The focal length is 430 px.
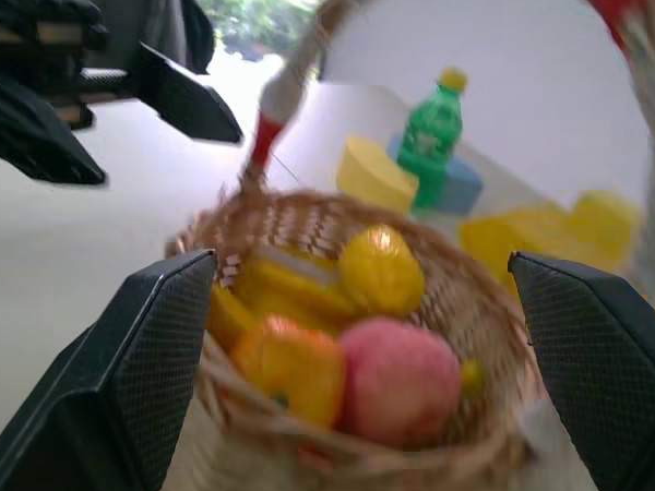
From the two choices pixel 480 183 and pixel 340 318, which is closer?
pixel 340 318

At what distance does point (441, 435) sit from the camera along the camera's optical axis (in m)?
0.22

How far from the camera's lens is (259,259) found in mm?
270

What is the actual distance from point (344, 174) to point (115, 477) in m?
0.47

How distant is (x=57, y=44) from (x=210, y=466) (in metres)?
0.17

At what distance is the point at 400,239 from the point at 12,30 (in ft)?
0.70

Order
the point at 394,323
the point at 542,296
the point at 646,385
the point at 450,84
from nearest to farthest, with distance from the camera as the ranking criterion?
the point at 646,385
the point at 542,296
the point at 394,323
the point at 450,84

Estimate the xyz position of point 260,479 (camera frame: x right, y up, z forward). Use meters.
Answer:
(-0.022, -0.076, 0.140)

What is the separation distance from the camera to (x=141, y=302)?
0.07 m

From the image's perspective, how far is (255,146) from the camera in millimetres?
219

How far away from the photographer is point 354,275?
0.26 m

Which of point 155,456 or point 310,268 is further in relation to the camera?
point 310,268

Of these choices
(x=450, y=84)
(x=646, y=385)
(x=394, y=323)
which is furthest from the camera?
(x=450, y=84)

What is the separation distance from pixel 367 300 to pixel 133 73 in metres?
0.17

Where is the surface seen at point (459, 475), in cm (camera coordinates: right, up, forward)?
(4.3, -7.5, 14.0)

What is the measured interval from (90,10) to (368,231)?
0.18 meters

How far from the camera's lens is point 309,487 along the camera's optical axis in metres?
0.14

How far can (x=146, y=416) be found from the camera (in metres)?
0.07

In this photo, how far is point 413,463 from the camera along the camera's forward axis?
0.14 metres

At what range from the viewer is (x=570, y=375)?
0.260 feet

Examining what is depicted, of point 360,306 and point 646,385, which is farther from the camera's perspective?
point 360,306

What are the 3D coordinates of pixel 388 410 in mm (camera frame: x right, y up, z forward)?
(27, -73, 191)

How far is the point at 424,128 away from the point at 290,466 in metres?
0.38
